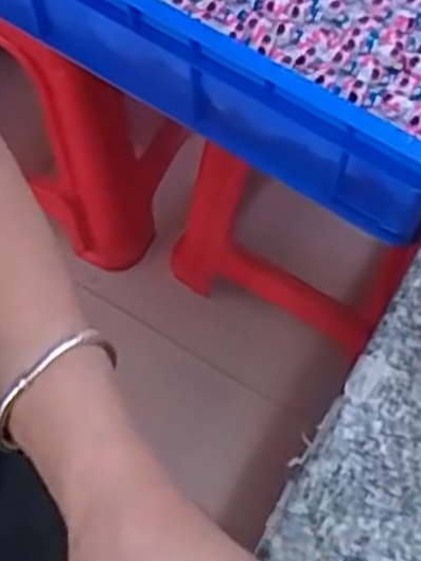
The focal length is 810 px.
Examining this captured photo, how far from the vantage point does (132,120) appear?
41.98 inches

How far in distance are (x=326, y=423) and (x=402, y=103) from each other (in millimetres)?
396

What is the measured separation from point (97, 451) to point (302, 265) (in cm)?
85.5

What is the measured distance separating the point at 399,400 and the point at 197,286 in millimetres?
793

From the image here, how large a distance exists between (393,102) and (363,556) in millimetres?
441

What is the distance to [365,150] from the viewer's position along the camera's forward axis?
2.005ft

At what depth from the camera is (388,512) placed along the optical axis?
0.376 metres

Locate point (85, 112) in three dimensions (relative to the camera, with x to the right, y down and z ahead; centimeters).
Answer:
(-15.6, -20.8, 99.6)

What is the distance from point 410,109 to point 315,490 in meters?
0.423

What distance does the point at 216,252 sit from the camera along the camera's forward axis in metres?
1.106

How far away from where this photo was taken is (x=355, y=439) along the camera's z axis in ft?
1.276

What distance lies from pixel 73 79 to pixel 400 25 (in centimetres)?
39.4

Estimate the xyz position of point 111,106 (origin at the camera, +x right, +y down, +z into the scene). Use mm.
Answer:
(-126, -221, 1017)

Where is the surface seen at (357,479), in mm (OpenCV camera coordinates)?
(66, 88, 381)

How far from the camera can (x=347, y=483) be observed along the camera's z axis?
0.381 meters

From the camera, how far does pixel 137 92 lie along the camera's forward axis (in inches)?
29.90

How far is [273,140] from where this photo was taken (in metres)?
0.707

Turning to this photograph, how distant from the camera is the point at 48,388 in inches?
12.93
